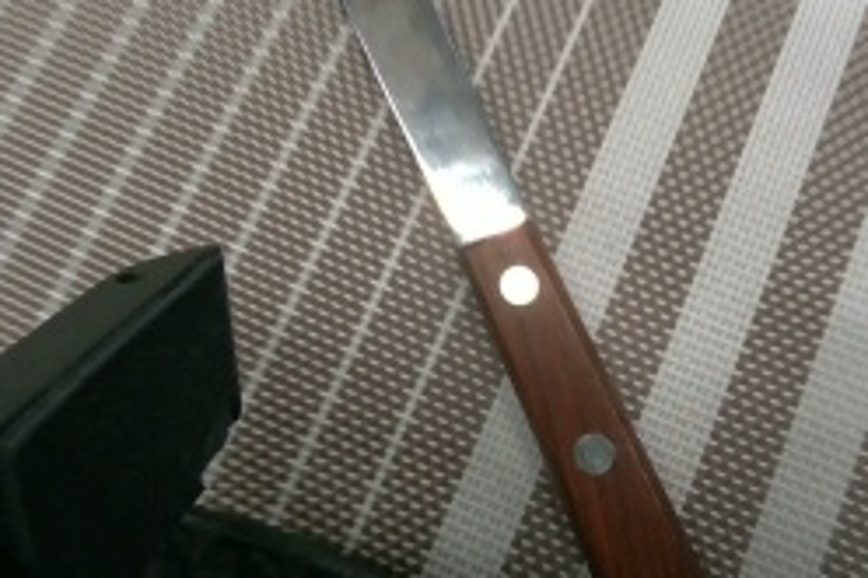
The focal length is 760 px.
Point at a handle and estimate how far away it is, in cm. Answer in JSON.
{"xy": [638, 555], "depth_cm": 11.1}
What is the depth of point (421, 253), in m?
0.13
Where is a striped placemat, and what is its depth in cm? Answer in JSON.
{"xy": [803, 124], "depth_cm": 13.1}
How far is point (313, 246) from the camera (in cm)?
12.9
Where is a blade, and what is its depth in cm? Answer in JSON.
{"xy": [421, 75], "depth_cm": 13.4}
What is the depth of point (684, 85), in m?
0.13
